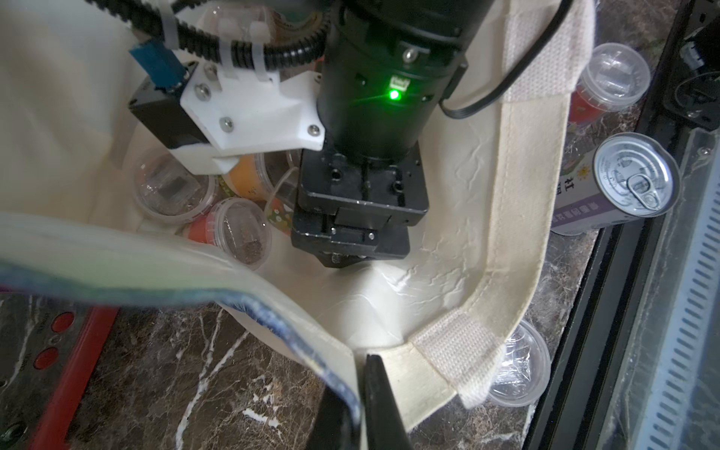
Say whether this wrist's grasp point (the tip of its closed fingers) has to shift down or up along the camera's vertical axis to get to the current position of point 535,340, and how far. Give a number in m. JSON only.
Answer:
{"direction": "down", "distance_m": 0.041}

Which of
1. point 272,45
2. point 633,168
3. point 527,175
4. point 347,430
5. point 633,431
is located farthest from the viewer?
point 633,431

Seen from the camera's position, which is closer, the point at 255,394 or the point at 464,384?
the point at 464,384

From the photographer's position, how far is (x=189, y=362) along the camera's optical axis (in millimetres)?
269

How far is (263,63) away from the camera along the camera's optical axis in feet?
0.354

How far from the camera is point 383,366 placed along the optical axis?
0.086m

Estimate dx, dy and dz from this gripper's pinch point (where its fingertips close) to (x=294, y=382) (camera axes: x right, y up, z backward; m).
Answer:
(-0.066, -0.105, -0.168)

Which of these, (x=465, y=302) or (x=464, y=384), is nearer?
(x=464, y=384)

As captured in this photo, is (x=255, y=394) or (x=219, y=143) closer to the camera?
(x=219, y=143)

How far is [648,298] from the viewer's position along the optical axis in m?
0.276

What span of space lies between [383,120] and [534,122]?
0.261ft

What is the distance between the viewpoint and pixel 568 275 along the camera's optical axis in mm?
285

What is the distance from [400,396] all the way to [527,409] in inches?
9.59

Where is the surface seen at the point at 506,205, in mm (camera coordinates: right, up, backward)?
(83, 10, -140)

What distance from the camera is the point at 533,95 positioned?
122 mm

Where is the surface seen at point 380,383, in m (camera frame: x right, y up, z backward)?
(0.007, -0.045, -0.076)

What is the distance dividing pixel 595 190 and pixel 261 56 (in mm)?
280

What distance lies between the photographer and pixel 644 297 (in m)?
0.277

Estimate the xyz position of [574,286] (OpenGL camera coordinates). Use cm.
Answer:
(24.4, -6.5, -28.2)

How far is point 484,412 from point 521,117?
0.880 feet

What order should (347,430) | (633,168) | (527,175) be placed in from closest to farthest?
(347,430) < (527,175) < (633,168)

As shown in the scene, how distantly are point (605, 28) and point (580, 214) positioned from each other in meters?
0.299

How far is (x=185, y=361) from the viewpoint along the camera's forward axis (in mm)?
269

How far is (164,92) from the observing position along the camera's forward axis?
116 mm

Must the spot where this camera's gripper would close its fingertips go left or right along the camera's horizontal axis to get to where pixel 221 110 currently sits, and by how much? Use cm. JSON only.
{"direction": "left", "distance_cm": 6.6}

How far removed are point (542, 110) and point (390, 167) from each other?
77 millimetres

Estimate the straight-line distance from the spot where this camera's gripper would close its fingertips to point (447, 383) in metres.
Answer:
0.050
